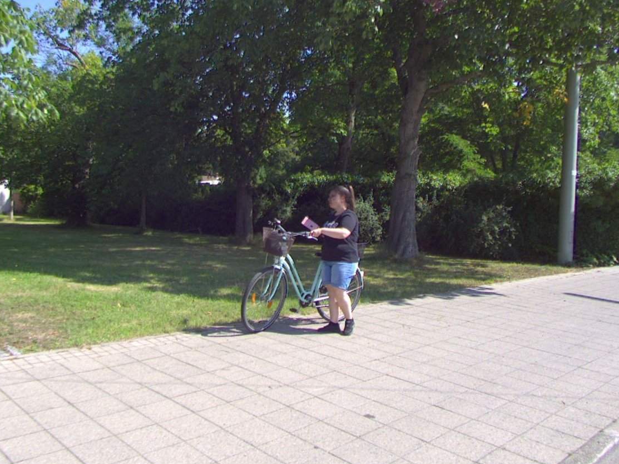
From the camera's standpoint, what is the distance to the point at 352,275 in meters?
10.6

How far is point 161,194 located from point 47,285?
61.0 ft

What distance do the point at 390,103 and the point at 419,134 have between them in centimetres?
1561

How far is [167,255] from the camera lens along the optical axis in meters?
12.6

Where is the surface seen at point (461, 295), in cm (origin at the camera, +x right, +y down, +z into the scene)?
(229, 94, 895)

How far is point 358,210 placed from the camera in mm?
18762

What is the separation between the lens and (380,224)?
13487mm

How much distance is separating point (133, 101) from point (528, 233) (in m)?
11.8

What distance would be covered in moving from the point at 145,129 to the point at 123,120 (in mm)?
1725

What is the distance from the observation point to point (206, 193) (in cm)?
2418

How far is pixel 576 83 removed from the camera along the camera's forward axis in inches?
587

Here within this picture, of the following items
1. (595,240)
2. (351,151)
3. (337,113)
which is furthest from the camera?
(351,151)

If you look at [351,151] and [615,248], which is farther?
[351,151]

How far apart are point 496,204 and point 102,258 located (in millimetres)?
10694

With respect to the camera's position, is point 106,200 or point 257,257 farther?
point 106,200

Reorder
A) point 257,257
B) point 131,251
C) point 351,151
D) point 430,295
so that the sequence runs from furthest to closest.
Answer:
point 351,151 → point 131,251 → point 430,295 → point 257,257

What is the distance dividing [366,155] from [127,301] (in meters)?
28.5

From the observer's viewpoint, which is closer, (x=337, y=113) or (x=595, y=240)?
(x=595, y=240)

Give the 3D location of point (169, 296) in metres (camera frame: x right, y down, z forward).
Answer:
(-1.93, 0.85, 7.43)

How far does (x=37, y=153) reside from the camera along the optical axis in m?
20.7

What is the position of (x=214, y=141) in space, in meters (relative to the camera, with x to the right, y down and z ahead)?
(-2.95, -2.72, 16.90)

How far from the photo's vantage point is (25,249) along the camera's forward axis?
509 inches

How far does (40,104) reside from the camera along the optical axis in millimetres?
21203
